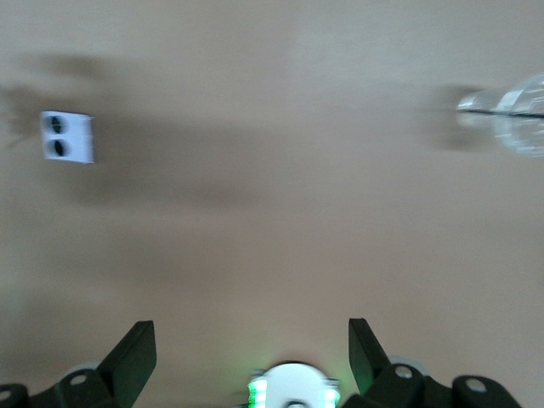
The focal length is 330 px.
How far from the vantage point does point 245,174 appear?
22.90 inches

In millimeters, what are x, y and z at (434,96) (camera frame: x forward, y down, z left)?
(520, -173, -256)

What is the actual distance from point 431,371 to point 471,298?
0.630ft

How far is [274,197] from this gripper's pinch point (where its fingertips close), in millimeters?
435

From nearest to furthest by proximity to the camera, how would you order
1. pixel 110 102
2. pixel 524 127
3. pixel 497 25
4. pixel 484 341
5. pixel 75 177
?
1. pixel 524 127
2. pixel 497 25
3. pixel 110 102
4. pixel 75 177
5. pixel 484 341

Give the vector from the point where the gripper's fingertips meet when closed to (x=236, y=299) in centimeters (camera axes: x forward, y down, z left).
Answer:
(50.5, 13.2, 6.5)

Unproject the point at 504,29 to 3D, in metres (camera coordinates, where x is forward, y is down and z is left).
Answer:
(0.483, -0.261, -0.341)

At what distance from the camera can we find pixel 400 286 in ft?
2.081

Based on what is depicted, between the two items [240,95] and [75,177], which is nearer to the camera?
[240,95]

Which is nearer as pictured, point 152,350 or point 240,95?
point 152,350

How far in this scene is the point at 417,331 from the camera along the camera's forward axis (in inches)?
26.23

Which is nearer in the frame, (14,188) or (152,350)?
(152,350)

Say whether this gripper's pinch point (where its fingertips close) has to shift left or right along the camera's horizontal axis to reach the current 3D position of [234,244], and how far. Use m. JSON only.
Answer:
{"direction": "left", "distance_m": 0.065}

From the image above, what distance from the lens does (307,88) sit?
0.529 meters

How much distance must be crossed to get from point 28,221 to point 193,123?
395 mm

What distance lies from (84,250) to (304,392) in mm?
526

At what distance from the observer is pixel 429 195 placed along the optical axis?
573 mm

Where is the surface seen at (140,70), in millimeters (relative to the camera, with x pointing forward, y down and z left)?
(535, -222, 219)

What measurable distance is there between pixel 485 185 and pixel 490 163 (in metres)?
0.038

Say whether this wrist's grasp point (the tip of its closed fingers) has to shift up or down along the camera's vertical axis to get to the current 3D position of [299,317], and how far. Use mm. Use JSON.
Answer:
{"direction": "down", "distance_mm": 170}

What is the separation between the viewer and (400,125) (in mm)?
538

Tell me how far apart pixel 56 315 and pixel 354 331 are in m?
0.792

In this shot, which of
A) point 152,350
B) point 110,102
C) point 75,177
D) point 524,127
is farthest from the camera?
point 75,177

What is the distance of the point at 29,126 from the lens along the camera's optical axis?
1.897 ft

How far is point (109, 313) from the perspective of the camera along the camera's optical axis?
2.304ft

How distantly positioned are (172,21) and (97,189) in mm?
324

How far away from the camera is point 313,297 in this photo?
2.146 feet
